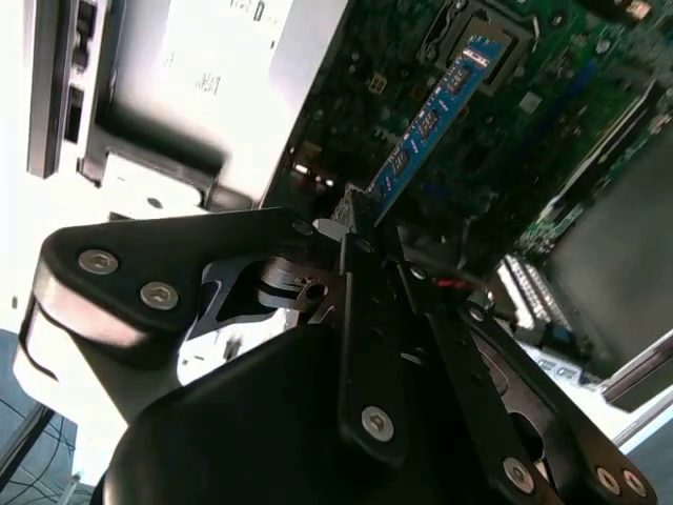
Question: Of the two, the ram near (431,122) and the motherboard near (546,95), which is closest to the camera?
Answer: The ram.

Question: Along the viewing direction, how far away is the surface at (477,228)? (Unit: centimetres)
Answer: 34.4 cm.

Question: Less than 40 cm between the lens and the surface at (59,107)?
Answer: Yes.

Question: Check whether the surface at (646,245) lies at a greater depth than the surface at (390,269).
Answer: Yes.

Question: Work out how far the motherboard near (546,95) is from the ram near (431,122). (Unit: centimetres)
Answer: 21.5 cm.

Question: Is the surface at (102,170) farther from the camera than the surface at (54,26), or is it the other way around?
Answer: The surface at (102,170).

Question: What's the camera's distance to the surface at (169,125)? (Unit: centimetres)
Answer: 18.7 cm.

